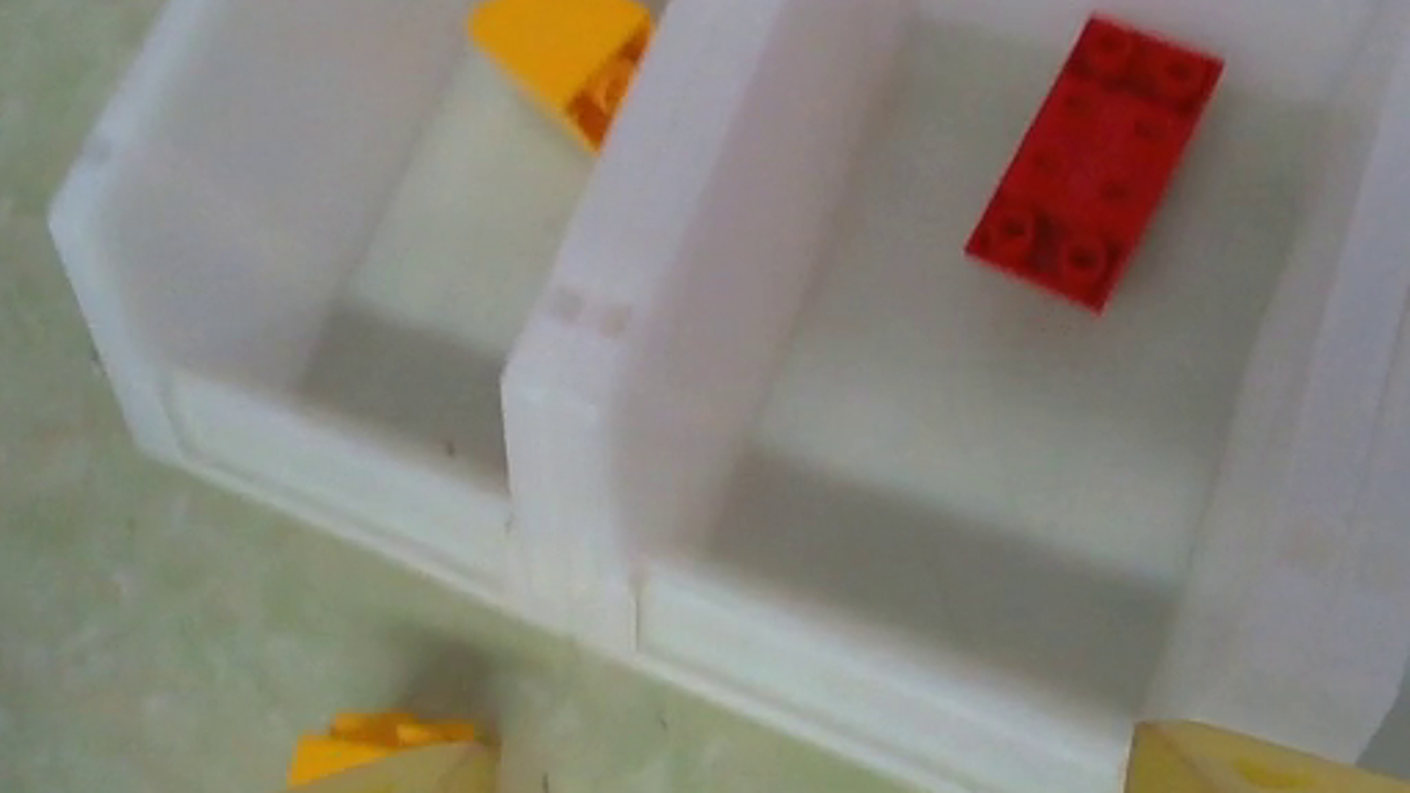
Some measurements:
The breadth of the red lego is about 3 centimetres.
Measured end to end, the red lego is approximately 6 centimetres.
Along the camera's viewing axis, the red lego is 23 centimetres out.
